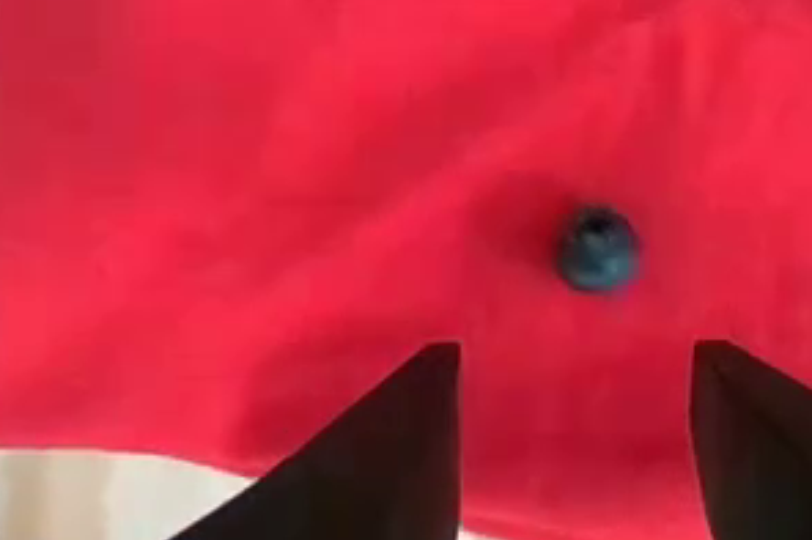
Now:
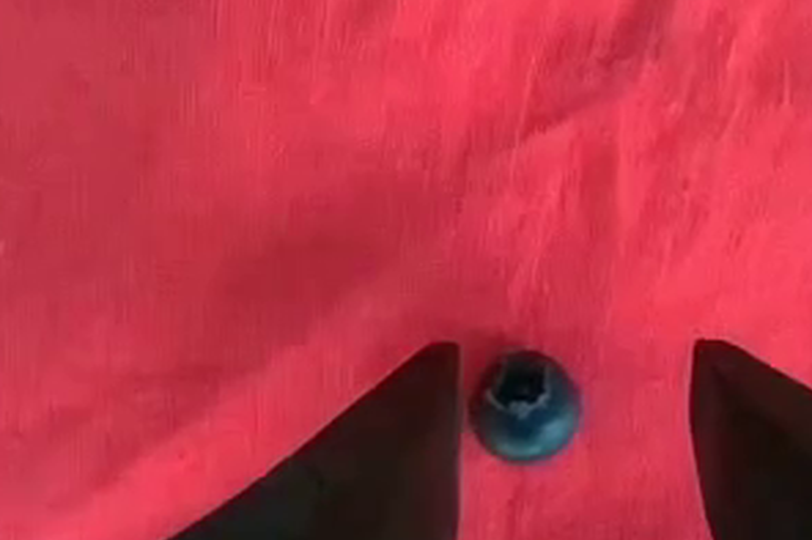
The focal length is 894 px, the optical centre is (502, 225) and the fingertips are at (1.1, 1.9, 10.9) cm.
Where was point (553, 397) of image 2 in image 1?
[621, 242]
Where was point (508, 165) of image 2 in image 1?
[599, 52]
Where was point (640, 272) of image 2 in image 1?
[700, 144]
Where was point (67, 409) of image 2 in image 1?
[245, 219]
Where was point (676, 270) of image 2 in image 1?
[730, 144]
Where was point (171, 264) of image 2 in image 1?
[331, 115]
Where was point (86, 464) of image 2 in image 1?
[256, 264]
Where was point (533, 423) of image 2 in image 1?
[604, 260]
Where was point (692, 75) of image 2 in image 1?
out of view
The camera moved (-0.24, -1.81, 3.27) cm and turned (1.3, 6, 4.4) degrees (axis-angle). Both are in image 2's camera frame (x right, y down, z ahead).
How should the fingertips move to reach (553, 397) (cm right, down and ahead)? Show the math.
Match in image 1: (621, 242)
Lens distortion: small
Corrected for the turn = (621, 242) rotated by (-1.3, -6, -4.4) degrees = (529, 257)
Disparity in y = 257 - 397 = -140 px
Pixels from centre = 257 - 225 = 32 px
Depth = (focal length * move down - pixels from centre * move ahead) / disparity = (894 * (-1.81) - 32 * 3.27) / (-140) = (-1618.14 - 104.64) / (-140) = -1722.78 / (-140) = 12.3 cm
Right of the camera = (x - centre x) * depth / focal length = (553 - 502) * 12.3 / 894 = 0.7 cm
Down from the camera = (y - centre y) * depth / focal length = (397 - 225) * 12.3 / 894 = 2.4 cm
Offset = (right, down, depth) - fingertips = (0.7, 2.4, 12.3) - (1.1, 1.9, 10.9) = (-0.4, 0.5, 1.4) cm
Between the fingers? maybe
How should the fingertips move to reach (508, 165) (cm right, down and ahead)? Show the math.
Match in image 1: (599, 52)
Lens distortion: small
Corrected for the turn = (599, 52) rotated by (-1.3, -6, -4.4) degrees = (492, 70)
Disparity in y = 70 - 165 = -95 px
Pixels from centre = 70 - 225 = -155 px
Depth = (focal length * move down - pixels from centre * move ahead) / disparity = (894 * (-1.81) - (-155) * 3.27) / (-95) = (-1618.14 - (-506.85)) / (-95) = -1111.29 / (-95) = 11.7 cm
Right of the camera = (x - centre x) * depth / focal length = (508 - 502) * 11.7 / 894 = 0.1 cm
Down from the camera = (y - centre y) * depth / focal length = (165 - 225) * 11.7 / 894 = -0.8 cm
Offset = (right, down, depth) - fingertips = (0.1, -0.8, 11.7) - (1.1, 1.9, 10.9) = (-1.0, -2.7, 0.8) cm
Between the fingers? no
